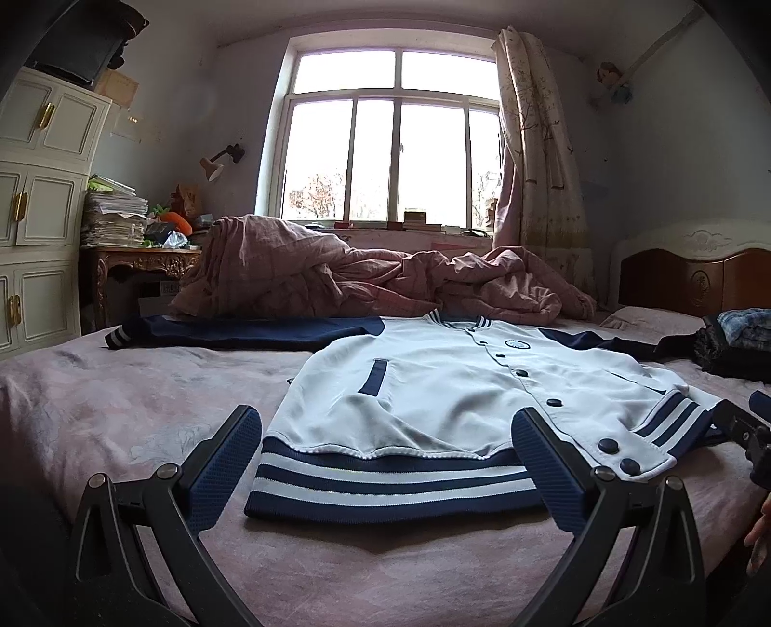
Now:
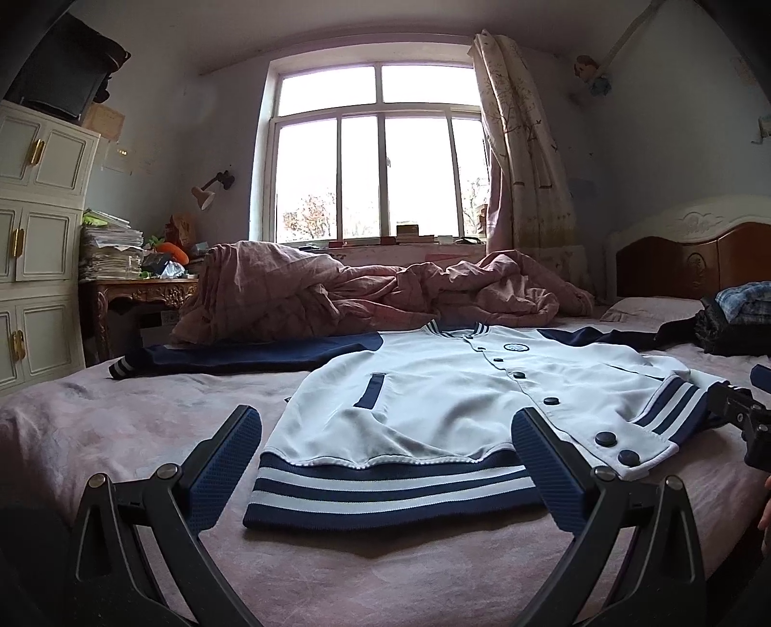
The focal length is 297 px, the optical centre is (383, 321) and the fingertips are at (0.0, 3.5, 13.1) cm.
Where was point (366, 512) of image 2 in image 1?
[373, 506]
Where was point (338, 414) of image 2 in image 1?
[343, 399]
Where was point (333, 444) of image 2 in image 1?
[337, 432]
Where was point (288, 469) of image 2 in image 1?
[292, 455]
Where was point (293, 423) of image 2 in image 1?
[295, 406]
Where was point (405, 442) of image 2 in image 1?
[412, 434]
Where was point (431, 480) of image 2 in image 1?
[438, 475]
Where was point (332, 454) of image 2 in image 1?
[337, 442]
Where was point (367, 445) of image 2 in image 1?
[374, 434]
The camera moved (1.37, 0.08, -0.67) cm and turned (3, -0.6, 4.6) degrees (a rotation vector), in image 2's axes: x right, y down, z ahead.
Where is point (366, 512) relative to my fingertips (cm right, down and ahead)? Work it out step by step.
Same point in image 1: (373, 506)
Lens distortion: too large to triangulate
Depth: about 13.8 cm
Right of the camera: about -0.9 cm
Down from the camera: about 10.5 cm
From the fingertips = (right, down, depth) - fingertips = (-0.9, 10.5, 13.8) - (0.0, 3.5, 13.1) = (-0.9, 7.0, 0.7) cm
Between the fingers? no
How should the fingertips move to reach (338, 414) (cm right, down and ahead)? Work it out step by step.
Same point in image 1: (343, 399)
Lens distortion: small
Corrected for the turn = (343, 399) rotated by (-3, 0.6, -4.6) degrees = (353, 419)
Shift in x = 353 - 338 = 15 px
Pixels from centre = 353 - 383 = -30 px
Depth = (focal length * move right - pixels from centre * move ahead) / shift = (297 * 1.37 - (-30) * (-0.67)) / 15 = (406.89 - 20.1) / 15 = 386.79 / 15 = 25.8 cm
Right of the camera: about -4.1 cm
Down from the camera: about 8.4 cm
From the fingertips = (right, down, depth) - fingertips = (-4.1, 8.4, 25.8) - (0.0, 3.5, 13.1) = (-4.1, 4.9, 12.7) cm
Between the fingers? no
